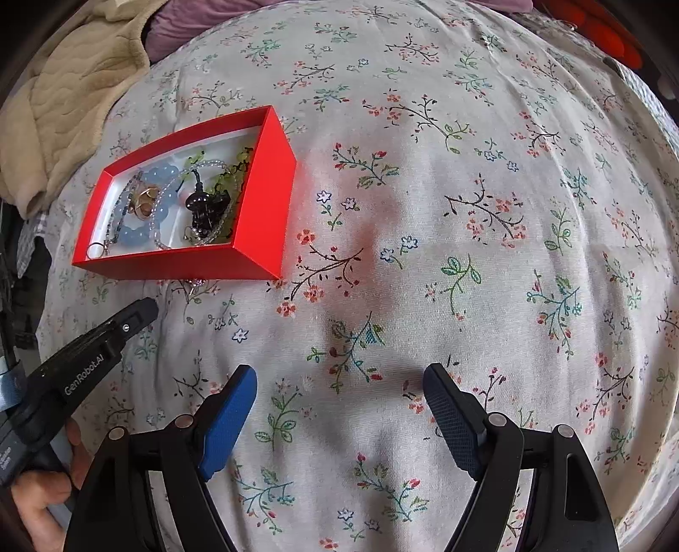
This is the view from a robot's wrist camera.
- The spot at 202,378 is how far from the camera? Report lengths in m.
- approximately 0.147 m
- At what distance from the camera does the spot at 223,209 appear? Report lengths in m.
- approximately 0.124 m
- Which one is closer up, the spot at 130,407 or the spot at 220,456?
- the spot at 220,456
- So how much further back is the spot at 298,375 than the spot at 460,393, then? Report lengths in m.
- approximately 0.053 m
- Now find how far the spot at 223,209 is from the spot at 220,456. Report lengths in m.
- approximately 0.116 m
- What's the range from the camera to the spot at 419,231? Report lengths in m.
- approximately 0.143 m
- How much is the distance from the spot at 298,375 to the spot at 202,378? Report lengths in m.
- approximately 0.067 m
